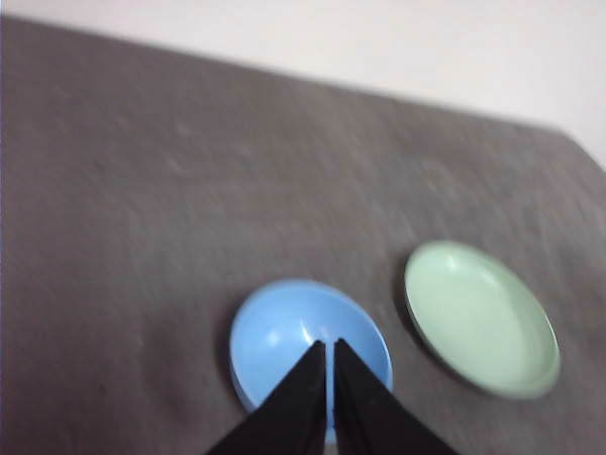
Forward gap along the gripper's axis between gripper tips and the bowl seen at (294, 339)? Measure in cm. Round it. Format: JSON
Answer:
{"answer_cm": 25}
Quick one: is the bowl seen at (294, 339) leftward of the tool tip? Format: JSON
Answer:
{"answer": true}
